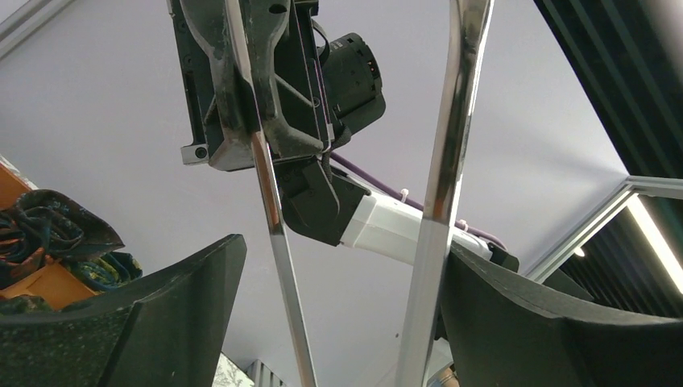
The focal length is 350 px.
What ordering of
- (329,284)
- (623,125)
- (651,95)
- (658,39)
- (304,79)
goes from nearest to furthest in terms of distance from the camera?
1. (304,79)
2. (329,284)
3. (658,39)
4. (651,95)
5. (623,125)

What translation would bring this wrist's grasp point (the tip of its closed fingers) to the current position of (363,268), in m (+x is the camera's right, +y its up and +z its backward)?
(0.047, -0.137, -0.614)

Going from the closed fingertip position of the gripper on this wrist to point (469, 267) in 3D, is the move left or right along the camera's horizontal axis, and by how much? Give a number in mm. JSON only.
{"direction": "right", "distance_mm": 42}

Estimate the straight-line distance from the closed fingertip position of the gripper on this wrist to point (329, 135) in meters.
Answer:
0.065

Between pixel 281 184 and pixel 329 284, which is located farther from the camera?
pixel 329 284

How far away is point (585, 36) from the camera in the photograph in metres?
2.071

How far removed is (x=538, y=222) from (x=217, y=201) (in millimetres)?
716

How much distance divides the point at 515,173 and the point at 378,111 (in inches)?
23.61

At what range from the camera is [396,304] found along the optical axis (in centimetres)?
79.2

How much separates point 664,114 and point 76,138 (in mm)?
2760

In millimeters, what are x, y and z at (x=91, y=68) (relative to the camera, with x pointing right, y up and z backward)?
(-451, 230, -612)

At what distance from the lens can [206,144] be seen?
0.168 m

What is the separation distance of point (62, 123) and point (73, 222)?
258 millimetres

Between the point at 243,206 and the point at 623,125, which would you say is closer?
the point at 243,206

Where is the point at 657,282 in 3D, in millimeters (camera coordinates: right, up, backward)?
(2491, -674, -2713)

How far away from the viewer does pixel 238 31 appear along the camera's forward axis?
111mm

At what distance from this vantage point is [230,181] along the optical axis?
685 mm

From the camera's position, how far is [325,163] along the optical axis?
0.273 meters

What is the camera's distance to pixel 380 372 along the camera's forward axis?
0.805 m

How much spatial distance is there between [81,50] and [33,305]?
19.65 inches

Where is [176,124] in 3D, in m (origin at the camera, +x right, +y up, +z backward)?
(-0.316, 0.138, -0.653)

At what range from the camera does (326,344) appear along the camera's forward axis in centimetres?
77.1

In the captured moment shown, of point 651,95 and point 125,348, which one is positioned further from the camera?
point 651,95

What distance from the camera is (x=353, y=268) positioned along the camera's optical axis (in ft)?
2.488

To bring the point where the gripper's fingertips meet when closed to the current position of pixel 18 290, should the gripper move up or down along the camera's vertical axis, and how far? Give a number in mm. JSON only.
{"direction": "down", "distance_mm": 79}

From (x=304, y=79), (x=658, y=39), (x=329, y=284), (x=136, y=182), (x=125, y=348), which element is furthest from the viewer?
(x=658, y=39)

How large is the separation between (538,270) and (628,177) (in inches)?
12.86
